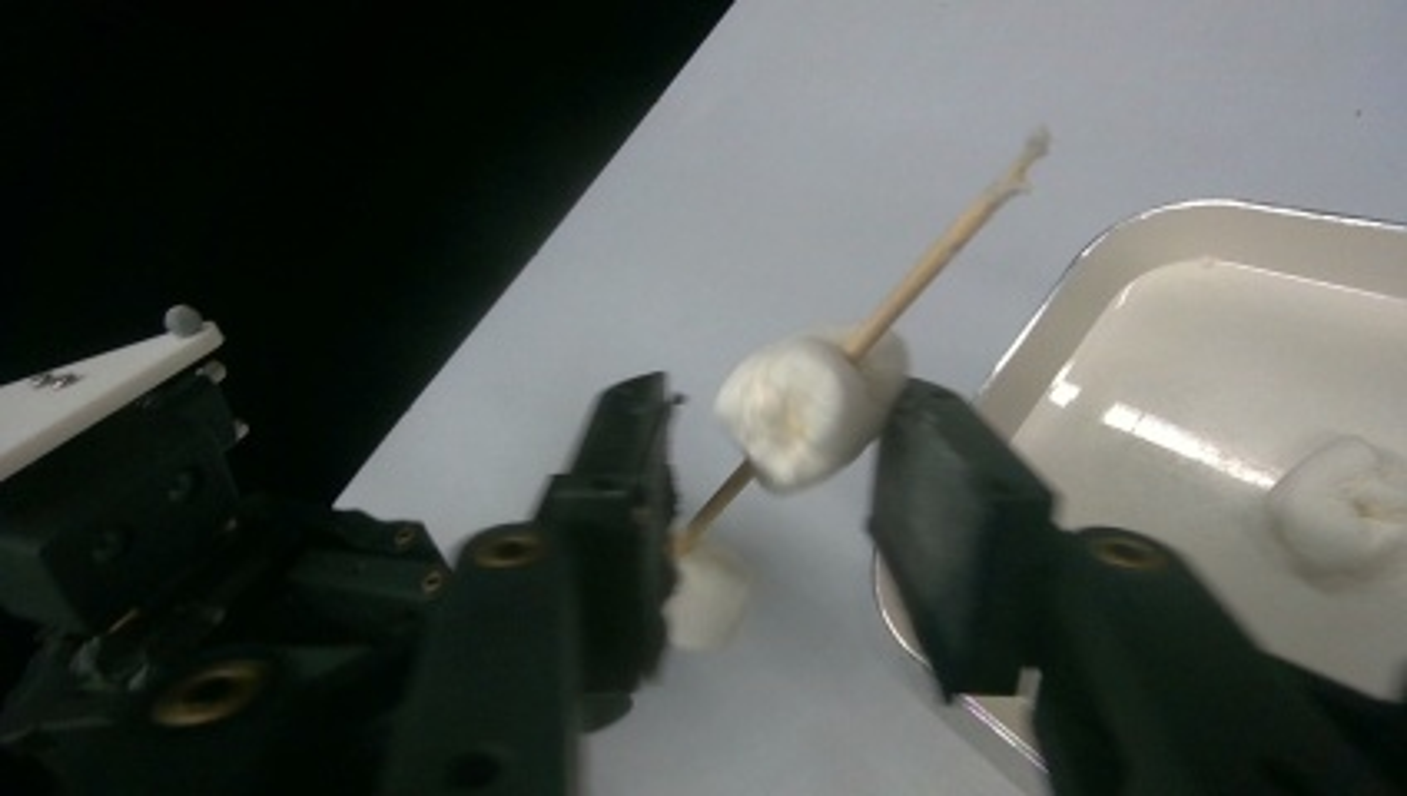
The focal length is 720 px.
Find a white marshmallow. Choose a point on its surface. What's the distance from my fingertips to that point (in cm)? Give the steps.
Where the fingertips would meet: at (759, 439), depth: about 11.2 cm
White marshmallow: at (804, 406), depth: about 9.6 cm
Forward = object depth - fingertip depth = 9.6 - 11.2 = -1.6 cm
Right of the fingertips: about 0.5 cm
Down from the fingertips: about -0.5 cm
Distance = sqrt(forward^2 + right^2 + down^2) = sqrt((-1.6)^2 + 0.5^2 + (-0.5)^2) = 1.7 cm
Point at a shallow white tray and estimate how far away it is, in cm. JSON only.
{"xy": [1209, 356], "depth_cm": 19.7}
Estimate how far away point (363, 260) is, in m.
0.664
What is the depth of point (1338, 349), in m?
0.180
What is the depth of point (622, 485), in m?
0.081
